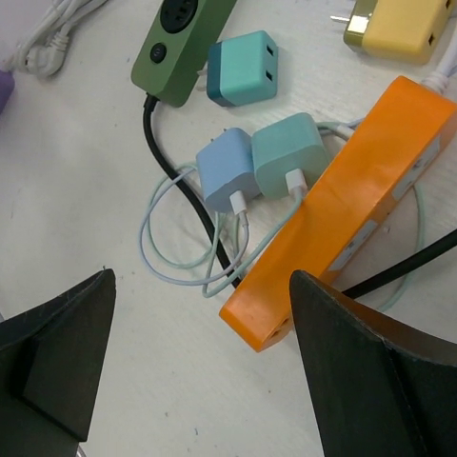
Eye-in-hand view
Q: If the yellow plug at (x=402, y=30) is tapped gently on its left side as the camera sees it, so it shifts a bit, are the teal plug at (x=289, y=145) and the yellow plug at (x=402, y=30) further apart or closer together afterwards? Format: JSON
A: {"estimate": "further apart"}
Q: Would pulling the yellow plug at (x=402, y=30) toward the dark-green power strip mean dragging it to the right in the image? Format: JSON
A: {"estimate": "no"}
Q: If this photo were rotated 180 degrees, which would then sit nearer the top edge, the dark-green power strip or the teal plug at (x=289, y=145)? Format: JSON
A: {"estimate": "the teal plug"}
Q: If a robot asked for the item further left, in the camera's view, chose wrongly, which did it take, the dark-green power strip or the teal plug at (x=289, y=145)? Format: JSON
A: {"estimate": "the teal plug"}
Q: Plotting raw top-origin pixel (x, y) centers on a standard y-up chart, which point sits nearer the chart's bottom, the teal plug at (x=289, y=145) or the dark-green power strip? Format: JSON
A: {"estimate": "the dark-green power strip"}
